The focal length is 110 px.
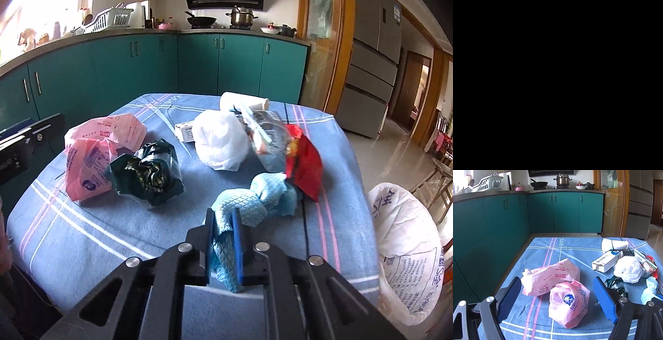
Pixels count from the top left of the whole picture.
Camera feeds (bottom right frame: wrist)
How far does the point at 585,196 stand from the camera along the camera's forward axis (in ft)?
4.866

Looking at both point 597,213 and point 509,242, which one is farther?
point 597,213

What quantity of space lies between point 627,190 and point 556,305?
1399 mm

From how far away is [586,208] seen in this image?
1.588m

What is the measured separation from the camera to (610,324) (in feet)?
0.481

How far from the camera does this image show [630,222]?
1471mm

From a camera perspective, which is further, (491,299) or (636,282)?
(636,282)

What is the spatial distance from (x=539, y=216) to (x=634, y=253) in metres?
1.655

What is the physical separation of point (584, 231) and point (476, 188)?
5.631 ft

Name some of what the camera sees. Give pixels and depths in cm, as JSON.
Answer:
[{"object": "paper cup", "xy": [613, 245], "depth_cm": 32.3}, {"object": "small carton", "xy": [608, 260], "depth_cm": 27.7}, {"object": "fridge", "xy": [639, 195], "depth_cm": 121.5}]

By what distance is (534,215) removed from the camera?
1653mm

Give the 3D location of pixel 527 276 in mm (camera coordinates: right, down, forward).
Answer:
(-57, 41, 193)

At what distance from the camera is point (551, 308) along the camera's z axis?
0.168 meters

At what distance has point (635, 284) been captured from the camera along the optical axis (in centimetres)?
21.9

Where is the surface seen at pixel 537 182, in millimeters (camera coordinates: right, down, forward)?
(-342, -1215, 1489)

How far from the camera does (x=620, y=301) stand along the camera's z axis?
0.229 ft

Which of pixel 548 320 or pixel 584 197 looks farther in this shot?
pixel 584 197

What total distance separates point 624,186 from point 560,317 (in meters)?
1.365
